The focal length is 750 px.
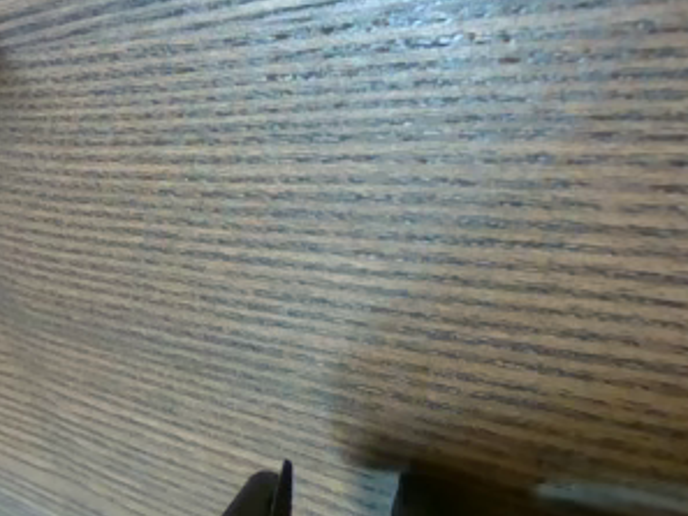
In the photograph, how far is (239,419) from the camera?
112mm

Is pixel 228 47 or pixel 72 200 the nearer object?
pixel 228 47

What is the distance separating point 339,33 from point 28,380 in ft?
0.340

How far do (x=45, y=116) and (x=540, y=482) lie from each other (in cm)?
8.3

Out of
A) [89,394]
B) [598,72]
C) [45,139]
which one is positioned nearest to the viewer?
[598,72]

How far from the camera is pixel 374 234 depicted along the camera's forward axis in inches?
3.28

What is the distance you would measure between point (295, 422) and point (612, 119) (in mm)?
61

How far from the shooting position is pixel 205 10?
0.084 meters

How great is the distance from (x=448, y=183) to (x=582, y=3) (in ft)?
0.071

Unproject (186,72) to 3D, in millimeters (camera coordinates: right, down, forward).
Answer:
(-19, -22, 89)

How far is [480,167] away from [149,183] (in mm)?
49

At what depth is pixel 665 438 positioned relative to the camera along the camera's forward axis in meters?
0.074

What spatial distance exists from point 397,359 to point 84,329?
6.2 centimetres

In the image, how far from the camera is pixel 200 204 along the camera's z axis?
97 millimetres

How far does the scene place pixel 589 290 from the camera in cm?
7.2

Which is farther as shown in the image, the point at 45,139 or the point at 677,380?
the point at 45,139

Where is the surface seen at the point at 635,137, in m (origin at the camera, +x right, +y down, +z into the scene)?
(0.025, -0.010, 0.063)

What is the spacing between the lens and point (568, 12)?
0.203ft

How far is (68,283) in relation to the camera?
124mm

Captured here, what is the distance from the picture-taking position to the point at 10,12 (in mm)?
103

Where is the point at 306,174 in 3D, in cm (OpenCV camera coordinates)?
(-0.4, -0.9, 8.5)

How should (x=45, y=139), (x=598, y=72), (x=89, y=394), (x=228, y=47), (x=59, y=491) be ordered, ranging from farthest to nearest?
(x=59, y=491), (x=89, y=394), (x=45, y=139), (x=228, y=47), (x=598, y=72)

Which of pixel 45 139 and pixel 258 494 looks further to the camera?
pixel 45 139
